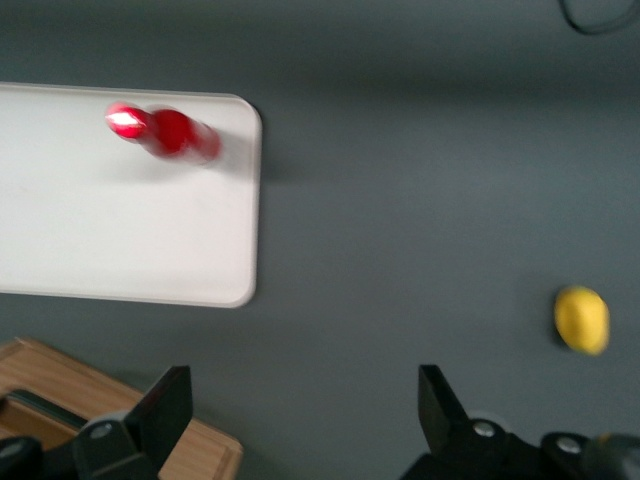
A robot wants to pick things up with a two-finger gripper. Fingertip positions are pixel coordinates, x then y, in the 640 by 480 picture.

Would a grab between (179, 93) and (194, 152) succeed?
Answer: No

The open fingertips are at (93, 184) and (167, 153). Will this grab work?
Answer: No

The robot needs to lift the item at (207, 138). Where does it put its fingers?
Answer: [[125, 97], [169, 163]]

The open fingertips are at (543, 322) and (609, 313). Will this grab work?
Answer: Yes

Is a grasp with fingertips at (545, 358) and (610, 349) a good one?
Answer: No

